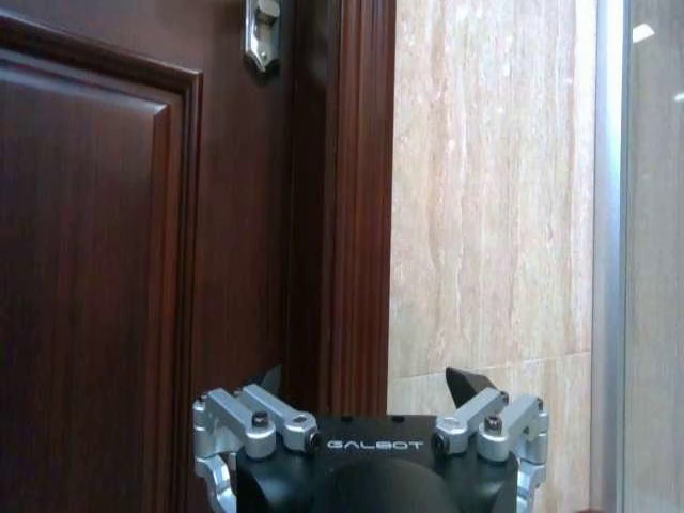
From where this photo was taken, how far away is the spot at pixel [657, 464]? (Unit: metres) 0.59 metres
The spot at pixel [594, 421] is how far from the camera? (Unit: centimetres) 64 centimetres
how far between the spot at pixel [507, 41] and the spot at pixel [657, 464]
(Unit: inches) 23 inches
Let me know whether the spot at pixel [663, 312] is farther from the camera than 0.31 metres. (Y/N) Y
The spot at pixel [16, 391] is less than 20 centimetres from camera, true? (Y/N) N
